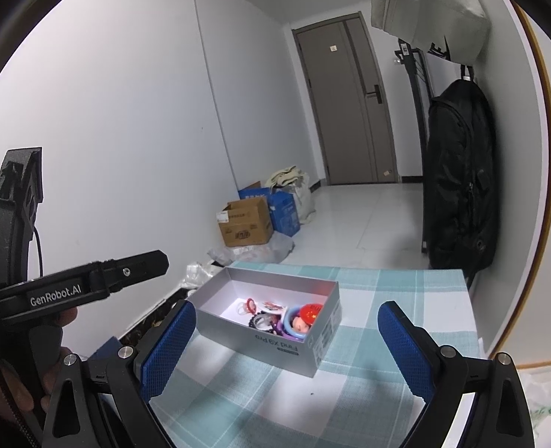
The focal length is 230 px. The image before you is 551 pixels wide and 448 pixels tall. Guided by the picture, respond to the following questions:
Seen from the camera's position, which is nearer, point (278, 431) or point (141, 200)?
point (278, 431)

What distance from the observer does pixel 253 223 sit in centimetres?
121.4

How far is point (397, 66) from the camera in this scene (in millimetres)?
1651

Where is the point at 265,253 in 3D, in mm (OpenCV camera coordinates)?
(-51, 153, 1188)

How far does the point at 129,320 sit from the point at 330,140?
245.8cm

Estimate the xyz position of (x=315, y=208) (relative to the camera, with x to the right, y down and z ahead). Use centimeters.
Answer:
(35.0, -13.6, 199.2)

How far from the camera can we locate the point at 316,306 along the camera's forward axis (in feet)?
0.877

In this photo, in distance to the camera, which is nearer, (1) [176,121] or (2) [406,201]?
(1) [176,121]

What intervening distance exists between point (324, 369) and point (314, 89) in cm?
264.9

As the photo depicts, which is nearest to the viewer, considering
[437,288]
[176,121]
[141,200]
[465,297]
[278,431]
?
[278,431]

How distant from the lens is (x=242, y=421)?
0.159 m

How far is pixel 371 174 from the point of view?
2322mm

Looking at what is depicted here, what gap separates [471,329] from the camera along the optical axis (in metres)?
0.168

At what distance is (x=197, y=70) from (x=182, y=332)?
1513mm

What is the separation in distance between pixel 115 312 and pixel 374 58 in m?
2.864

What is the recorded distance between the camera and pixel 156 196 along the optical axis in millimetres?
1004

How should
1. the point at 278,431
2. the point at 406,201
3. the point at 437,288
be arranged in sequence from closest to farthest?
the point at 278,431 < the point at 437,288 < the point at 406,201

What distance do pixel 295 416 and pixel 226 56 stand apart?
6.104 ft

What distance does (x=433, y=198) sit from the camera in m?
0.410

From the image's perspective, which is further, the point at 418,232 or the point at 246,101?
the point at 246,101

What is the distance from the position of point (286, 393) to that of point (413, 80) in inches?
41.45

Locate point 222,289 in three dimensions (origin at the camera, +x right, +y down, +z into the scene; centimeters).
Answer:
(-8.2, 10.0, 33.5)

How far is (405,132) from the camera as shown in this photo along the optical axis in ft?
6.325
